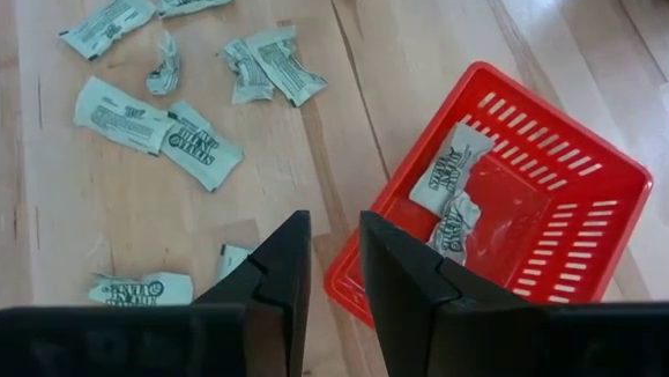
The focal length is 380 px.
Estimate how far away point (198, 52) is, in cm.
26.1
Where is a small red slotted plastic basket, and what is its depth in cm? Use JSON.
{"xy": [557, 187], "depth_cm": 23.7}
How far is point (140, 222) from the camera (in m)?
0.228
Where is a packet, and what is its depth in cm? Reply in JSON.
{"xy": [128, 12], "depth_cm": 26.3}
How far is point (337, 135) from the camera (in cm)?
25.1
